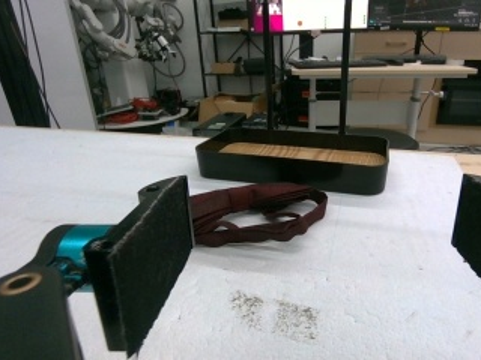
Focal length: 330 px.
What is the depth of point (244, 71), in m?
3.06
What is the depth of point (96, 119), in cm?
239.7
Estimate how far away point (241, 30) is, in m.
2.86
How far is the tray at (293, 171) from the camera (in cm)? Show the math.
Actual size ~ 18.8 cm
Edges: (197, 154), (387, 166)
Size in the image = sqrt((387 - 197)**2 + (166 - 154)**2) = 190 px
Distance = focal length * actual size / size in the image = 330 * 18.8 / 190 = 32.7 cm
